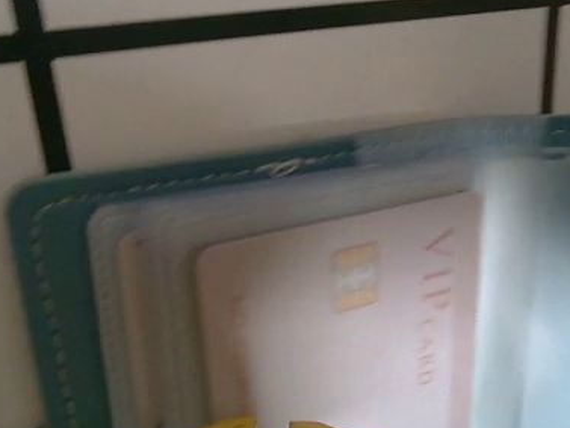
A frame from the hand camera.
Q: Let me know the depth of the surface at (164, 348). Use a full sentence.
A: The surface at (164, 348) has a depth from the camera of 94 millimeters.
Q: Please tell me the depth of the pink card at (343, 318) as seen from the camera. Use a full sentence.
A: The picture puts the pink card at (343, 318) at a depth of 100 millimeters.
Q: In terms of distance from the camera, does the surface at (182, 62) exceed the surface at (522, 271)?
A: No.
